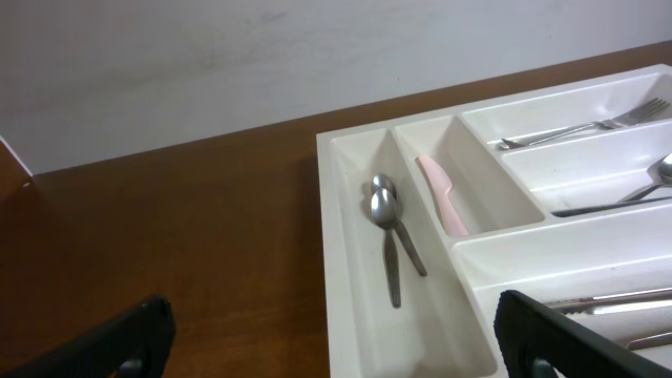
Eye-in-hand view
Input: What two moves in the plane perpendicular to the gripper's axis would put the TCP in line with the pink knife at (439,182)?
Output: Right 11.5 cm and down 9.0 cm.
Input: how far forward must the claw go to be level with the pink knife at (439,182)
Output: ~28.0 cm.
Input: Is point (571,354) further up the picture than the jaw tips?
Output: No.
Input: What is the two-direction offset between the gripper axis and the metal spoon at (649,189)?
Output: Right 29.6 cm and down 6.8 cm.
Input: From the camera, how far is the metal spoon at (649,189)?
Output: ~32.0 cm.
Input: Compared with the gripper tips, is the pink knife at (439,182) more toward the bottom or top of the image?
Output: Top.
